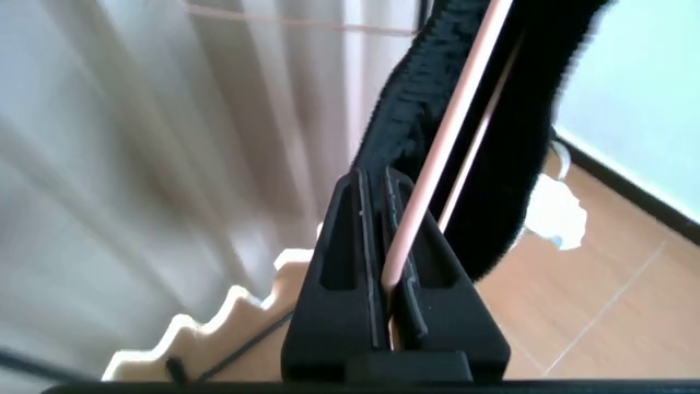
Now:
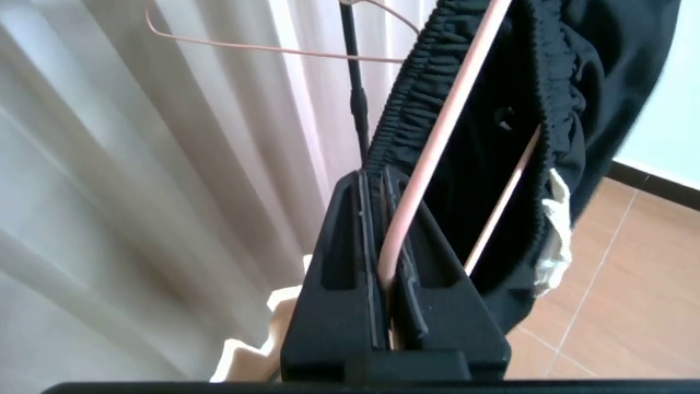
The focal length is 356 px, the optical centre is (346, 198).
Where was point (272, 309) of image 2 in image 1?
[278, 268]
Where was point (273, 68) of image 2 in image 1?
[332, 34]
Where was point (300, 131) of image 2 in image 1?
[344, 103]
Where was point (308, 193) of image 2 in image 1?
[339, 165]
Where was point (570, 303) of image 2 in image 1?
[573, 330]
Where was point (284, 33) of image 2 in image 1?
[351, 0]
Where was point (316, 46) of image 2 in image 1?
[380, 19]
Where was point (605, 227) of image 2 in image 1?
[631, 262]
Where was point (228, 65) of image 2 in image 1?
[286, 24]
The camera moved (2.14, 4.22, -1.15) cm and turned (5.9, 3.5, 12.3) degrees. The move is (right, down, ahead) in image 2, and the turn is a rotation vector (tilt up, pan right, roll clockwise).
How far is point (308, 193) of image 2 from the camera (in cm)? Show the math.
Match in image 1: (339, 165)
Lens distortion: small
With the camera's turn undone = (339, 165) rotated by (-5.9, -3.5, -12.3) degrees = (314, 206)
Disparity in y = 206 - 193 = 13 px
Pixels from centre = 206 - 198 = 8 px
Depth = (focal length * move down - pixels from centre * move ahead) / disparity = (356 * 4.22 - 8 * (-1.15)) / 13 = (1502.32 - (-9.2)) / 13 = 1511.52 / 13 = 116.3 cm
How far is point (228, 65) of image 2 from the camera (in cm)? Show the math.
Match in image 1: (286, 24)
Lens distortion: small
With the camera's turn undone = (286, 24) rotated by (-5.9, -3.5, -12.3) degrees = (235, 83)
Disparity in y = 83 - 65 = 18 px
Pixels from centre = 83 - 198 = -115 px
Depth = (focal length * move down - pixels from centre * move ahead) / disparity = (356 * 4.22 - (-115) * (-1.15)) / 18 = (1502.32 - 132.25) / 18 = 1370.07 / 18 = 76.1 cm
